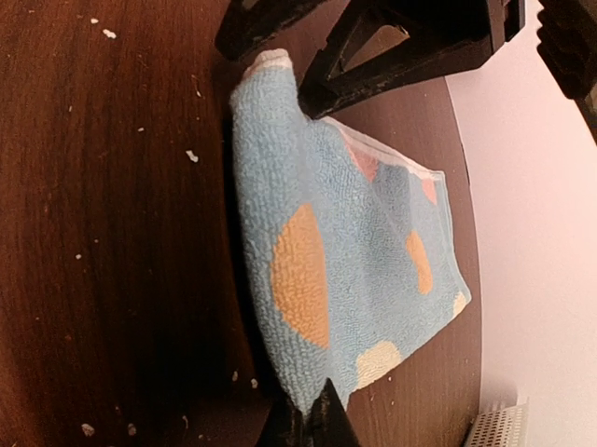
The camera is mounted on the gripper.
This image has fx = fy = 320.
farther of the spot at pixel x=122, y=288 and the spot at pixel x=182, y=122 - The spot at pixel x=182, y=122
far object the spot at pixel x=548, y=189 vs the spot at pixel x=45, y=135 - The spot at pixel x=548, y=189
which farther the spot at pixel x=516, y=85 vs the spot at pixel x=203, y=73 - The spot at pixel x=516, y=85
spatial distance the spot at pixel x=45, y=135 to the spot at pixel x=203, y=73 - 6.1 cm
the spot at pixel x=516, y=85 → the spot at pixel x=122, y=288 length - 62.9 cm
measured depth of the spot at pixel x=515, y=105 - 45.3 cm
